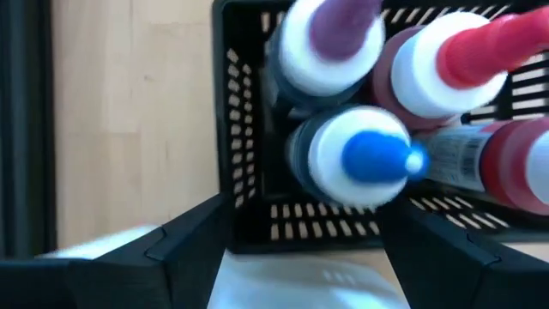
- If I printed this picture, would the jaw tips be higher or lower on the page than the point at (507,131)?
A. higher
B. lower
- B. lower
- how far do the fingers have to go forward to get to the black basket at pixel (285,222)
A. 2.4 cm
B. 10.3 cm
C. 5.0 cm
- A. 2.4 cm
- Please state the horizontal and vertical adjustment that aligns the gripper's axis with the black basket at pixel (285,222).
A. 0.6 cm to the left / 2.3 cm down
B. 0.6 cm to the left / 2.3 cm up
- A. 0.6 cm to the left / 2.3 cm down
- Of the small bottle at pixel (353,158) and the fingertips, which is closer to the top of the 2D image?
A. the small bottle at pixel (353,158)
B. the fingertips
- A. the small bottle at pixel (353,158)
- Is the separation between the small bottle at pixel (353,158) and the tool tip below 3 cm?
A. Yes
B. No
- B. No
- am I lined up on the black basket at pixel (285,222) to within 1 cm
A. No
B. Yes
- A. No
